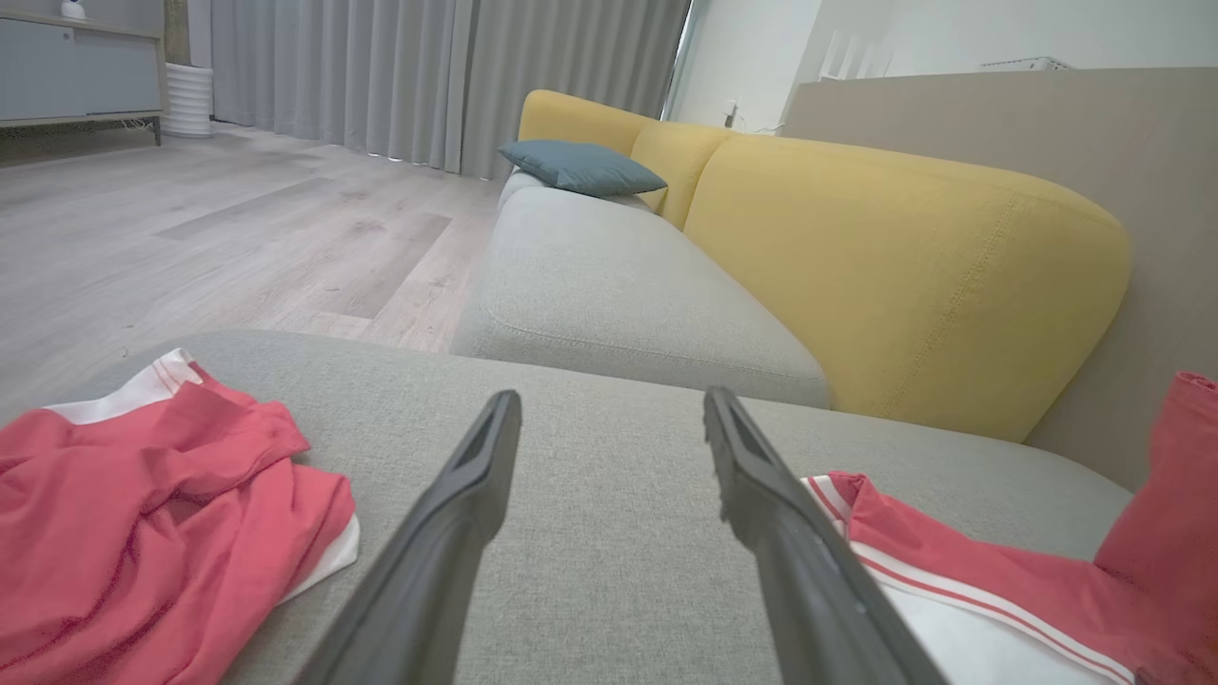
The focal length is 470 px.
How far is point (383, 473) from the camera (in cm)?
26.8
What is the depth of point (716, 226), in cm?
134.2
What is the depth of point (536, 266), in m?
0.744
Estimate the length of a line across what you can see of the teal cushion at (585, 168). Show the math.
Actual size ≈ 63.1 cm
Edges: (502, 153), (665, 183)
Size in the image = √((665 − 502)² + (183 − 153)²) = 166 px
